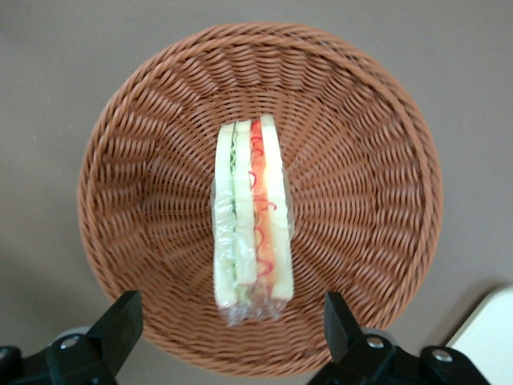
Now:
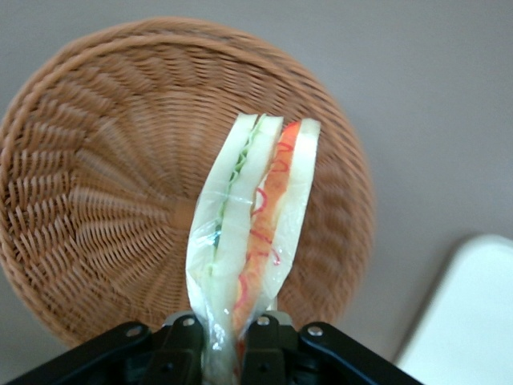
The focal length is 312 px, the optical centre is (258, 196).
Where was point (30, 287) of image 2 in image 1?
[99, 242]
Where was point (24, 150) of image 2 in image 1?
[133, 112]
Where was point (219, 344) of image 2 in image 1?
moved
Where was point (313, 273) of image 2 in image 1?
[360, 286]
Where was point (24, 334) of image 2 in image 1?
[59, 289]
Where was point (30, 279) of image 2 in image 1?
[100, 234]
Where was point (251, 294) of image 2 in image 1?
moved
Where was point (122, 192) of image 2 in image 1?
[200, 172]
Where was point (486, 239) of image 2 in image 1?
out of view
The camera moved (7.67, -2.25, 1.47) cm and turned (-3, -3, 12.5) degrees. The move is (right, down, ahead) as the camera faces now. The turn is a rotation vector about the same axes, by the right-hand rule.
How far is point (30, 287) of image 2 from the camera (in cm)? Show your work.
Match in image 1: (99, 242)
Lens distortion: small
Without the rotation = (99, 242) rotated by (3, 3, -12.5) degrees = (132, 255)
Disparity in x = 132 - 30 = 102 px
Pixels from centre = 132 - 258 = -126 px
Depth = (focal length * move right - pixels from centre * move ahead) / disparity = (312 * 7.67 - (-126) * 1.47) / 102 = (2393.04 - (-185.22)) / 102 = 2578.26 / 102 = 25.3 cm
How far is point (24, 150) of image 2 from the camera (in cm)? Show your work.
Match in image 1: (133, 112)
Lens distortion: small
Without the rotation = (133, 112) rotated by (3, 3, -12.5) degrees = (133, 124)
Disparity in x = 133 - 24 = 109 px
Pixels from centre = 133 - 258 = -125 px
Depth = (focal length * move right - pixels from centre * move ahead) / disparity = (312 * 7.67 - (-125) * 1.47) / 109 = (2393.04 - (-183.75)) / 109 = 2576.79 / 109 = 23.6 cm
